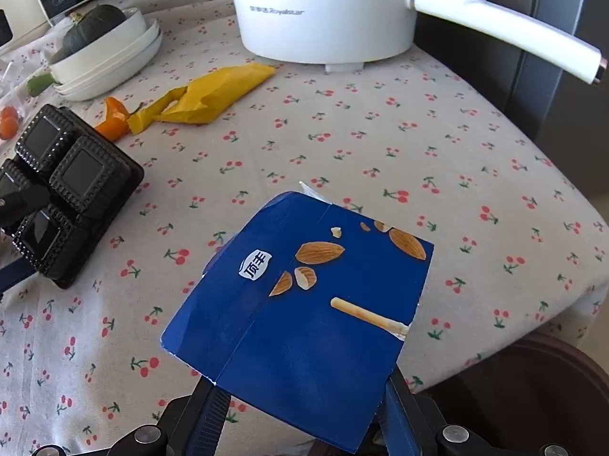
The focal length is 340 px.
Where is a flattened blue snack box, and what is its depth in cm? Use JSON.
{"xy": [301, 302], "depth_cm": 10.7}
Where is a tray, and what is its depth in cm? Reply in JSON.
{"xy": [78, 175], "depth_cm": 19.5}
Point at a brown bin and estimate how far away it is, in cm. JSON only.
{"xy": [563, 407], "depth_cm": 19.8}
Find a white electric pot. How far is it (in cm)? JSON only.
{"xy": [325, 4], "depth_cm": 25.5}
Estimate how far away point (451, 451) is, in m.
0.067
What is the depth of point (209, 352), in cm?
9.7
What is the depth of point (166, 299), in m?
0.195
